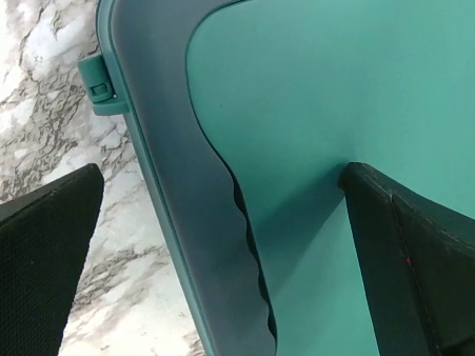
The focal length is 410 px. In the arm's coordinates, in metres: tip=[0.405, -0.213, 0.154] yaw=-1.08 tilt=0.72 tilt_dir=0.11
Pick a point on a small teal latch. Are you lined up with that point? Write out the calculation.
Small teal latch: pixel (104, 99)
Spot straight below the gripper: (222, 172)
Gap right in the image: about -0.038 m
Gap up in the image: about 0.031 m
Image right, in the arm's axes = (cos(yaw), sin(yaw)) = (cos(-1.08), sin(-1.08)) = (0.471, -0.882)
Image up, in the arm's axes = (-sin(yaw), cos(yaw)) = (0.882, 0.471)
Move = gap right * image right + gap up * image up = -0.038 * (0.471, -0.882) + 0.031 * (0.882, 0.471) = (0.009, 0.048) m
Target = tip + move = (0.405, -0.213) + (0.009, 0.048) = (0.414, -0.165) m
Length of the move = sqrt(0.009^2 + 0.048^2) = 0.049 m
Lined up (within 0.02 m)? 0.049 >= 0.02, so no
